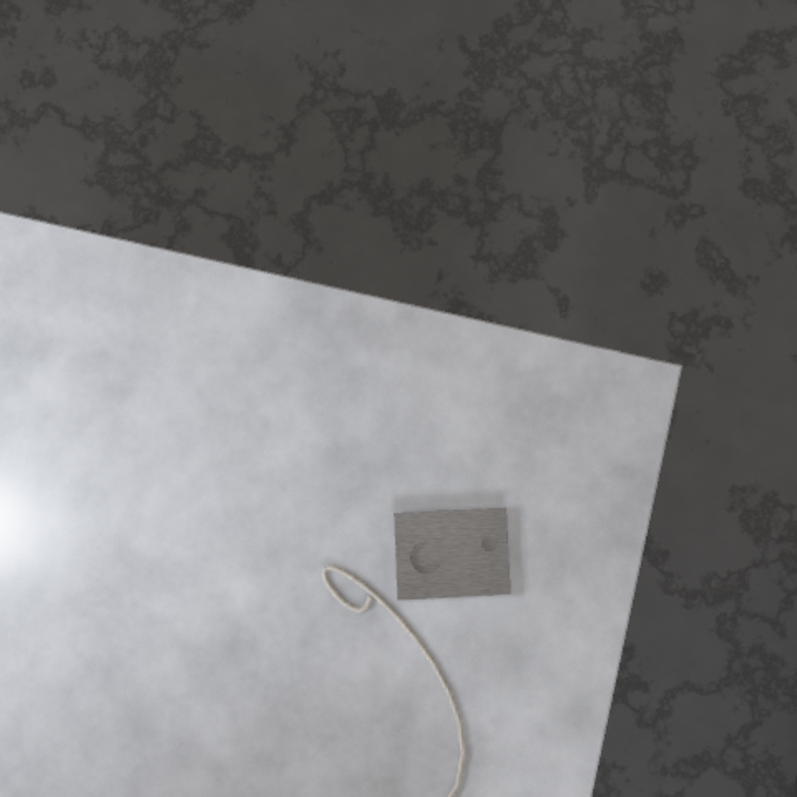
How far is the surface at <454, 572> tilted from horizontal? 0 deg
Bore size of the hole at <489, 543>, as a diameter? 0.5 inches
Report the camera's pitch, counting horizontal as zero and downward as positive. 82 deg
